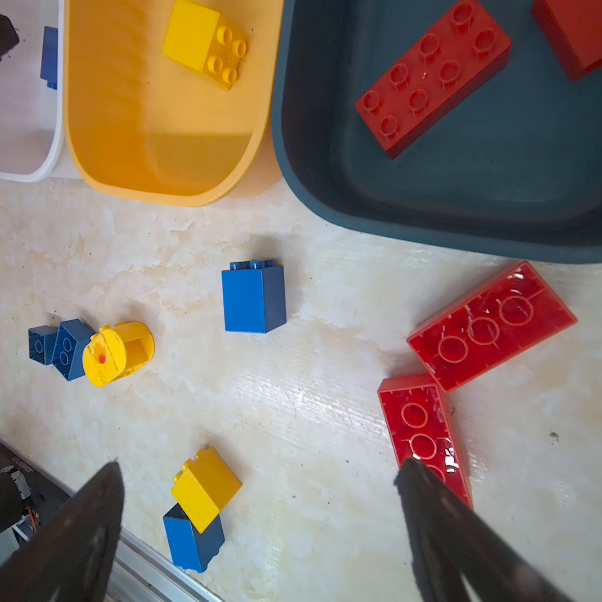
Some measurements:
Q: With respect to the camera, is the yellow lego near (207, 42) moved farther or closer when it's brought to the white tub near (10, 111)?
A: Farther
Q: Quick check: is the hand left or right of the yellow lego near (207, 42) in the frame?
A: Right
Q: The white tub near (10, 111) is the destination. Which way should the small blue brick near (194, 546) be pushed: left or right?
A: Left
Q: Up or down in the image: which way must the small blue brick near (194, 546) move to reach the white tub near (10, 111)?
A: Up
Q: Assuming the small blue brick near (194, 546) stays put, should the yellow lego near (207, 42) be carried down or up in the picture to reach it?
A: Down
